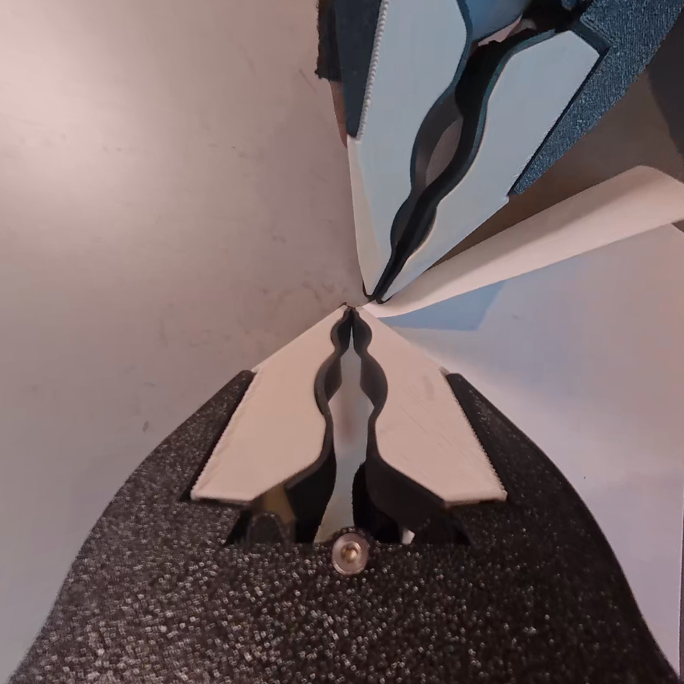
> Which is the far one, the spot at (68, 372) or the spot at (608, 494)?
a) the spot at (608, 494)
b) the spot at (68, 372)
a) the spot at (608, 494)
> Please give distance of the spot at (669, 314) from the pale tabletop at (135, 209).
a) 16.8 cm
b) 9.4 cm
c) 30.1 cm
d) 5.2 cm
c) 30.1 cm
> Give me the range from the camera to the spot at (632, 268).
a) 19.6 cm
b) 5.8 cm
c) 8.7 cm
d) 13.1 cm
a) 19.6 cm
> How far back from the lens is the spot at (521, 491)?
a) 4.2 cm
b) 2.7 cm
c) 1.8 cm
d) 6.3 cm
d) 6.3 cm
> Which is at less depth: the spot at (669, 314) or the spot at (219, 348)?
a) the spot at (219, 348)
b) the spot at (669, 314)
a) the spot at (219, 348)
> How far off is the spot at (68, 372) from the spot at (222, 347)?
a) 8.0 cm
b) 5.5 cm
b) 5.5 cm
